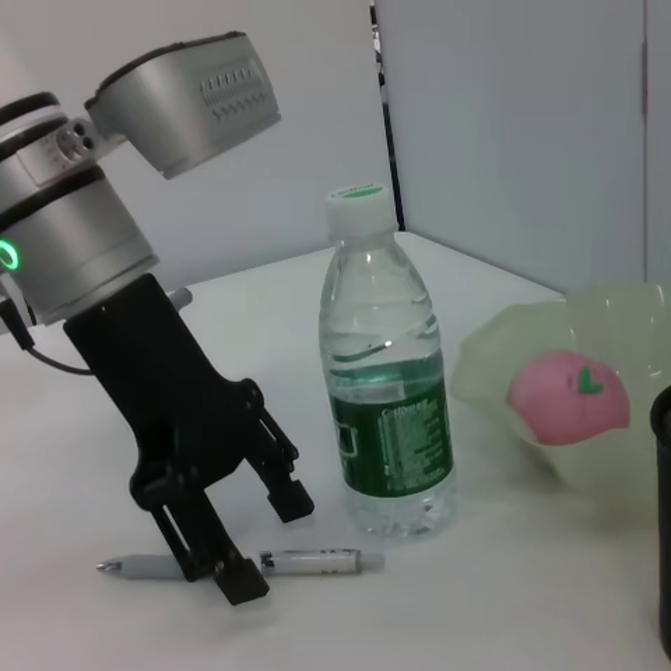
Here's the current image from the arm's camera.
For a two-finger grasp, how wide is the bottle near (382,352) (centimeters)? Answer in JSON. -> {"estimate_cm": 5.8}
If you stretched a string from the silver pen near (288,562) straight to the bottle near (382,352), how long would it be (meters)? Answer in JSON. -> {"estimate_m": 0.118}
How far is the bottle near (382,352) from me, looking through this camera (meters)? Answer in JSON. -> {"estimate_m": 0.396}
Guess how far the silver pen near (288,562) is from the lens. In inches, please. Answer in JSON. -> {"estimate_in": 16.7}
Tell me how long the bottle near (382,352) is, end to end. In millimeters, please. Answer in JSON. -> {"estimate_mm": 179}
